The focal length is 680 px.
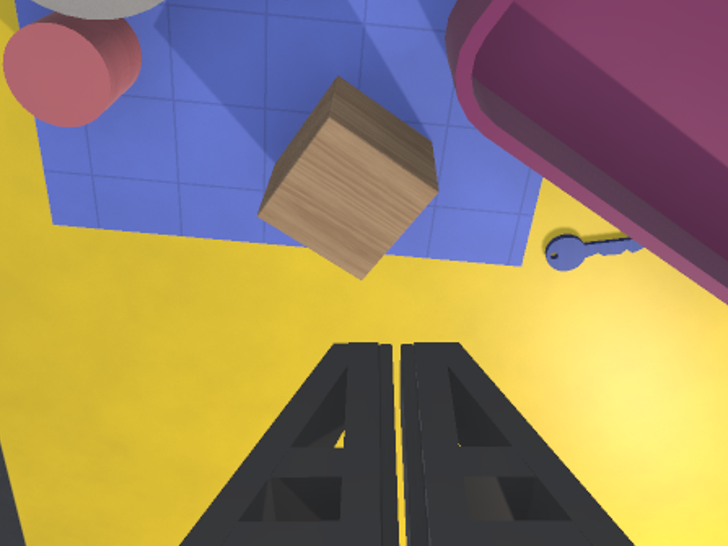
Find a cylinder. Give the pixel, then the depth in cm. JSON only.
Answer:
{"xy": [70, 67], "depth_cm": 26.3}

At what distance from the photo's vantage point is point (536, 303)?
36.5 centimetres

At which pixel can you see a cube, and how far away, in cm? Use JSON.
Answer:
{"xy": [350, 180], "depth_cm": 27.0}

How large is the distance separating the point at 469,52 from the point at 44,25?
16.0 cm

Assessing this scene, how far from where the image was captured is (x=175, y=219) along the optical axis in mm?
344

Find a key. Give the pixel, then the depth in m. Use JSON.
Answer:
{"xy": [580, 250], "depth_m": 0.342}

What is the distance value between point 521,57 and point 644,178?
0.279ft

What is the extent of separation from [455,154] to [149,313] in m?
0.188

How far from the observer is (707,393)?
0.396 m

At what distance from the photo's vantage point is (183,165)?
328 millimetres

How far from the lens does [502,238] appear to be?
0.344m

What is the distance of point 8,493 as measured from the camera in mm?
1821

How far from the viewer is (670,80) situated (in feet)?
0.966

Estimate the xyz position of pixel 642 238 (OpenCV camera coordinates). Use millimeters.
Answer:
(114, -14, 279)

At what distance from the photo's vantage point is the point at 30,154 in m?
0.327

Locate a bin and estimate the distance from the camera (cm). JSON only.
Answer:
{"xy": [704, 74], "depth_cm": 29.2}

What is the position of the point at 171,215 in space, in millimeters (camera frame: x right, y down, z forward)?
(-97, -29, 343)
